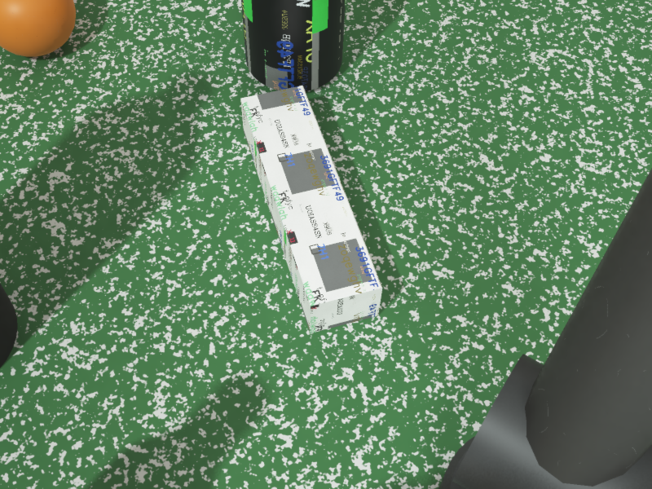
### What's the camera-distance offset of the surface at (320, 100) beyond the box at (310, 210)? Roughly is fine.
around 0.10 meters

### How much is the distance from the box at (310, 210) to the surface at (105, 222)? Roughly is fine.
around 0.15 meters

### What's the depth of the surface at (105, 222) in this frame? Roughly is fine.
around 0.59 meters

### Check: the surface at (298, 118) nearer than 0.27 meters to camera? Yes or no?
no

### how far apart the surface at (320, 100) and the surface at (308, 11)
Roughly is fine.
around 0.08 meters

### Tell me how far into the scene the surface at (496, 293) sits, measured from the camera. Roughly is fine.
around 0.56 meters

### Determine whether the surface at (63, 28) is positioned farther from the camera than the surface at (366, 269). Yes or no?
yes

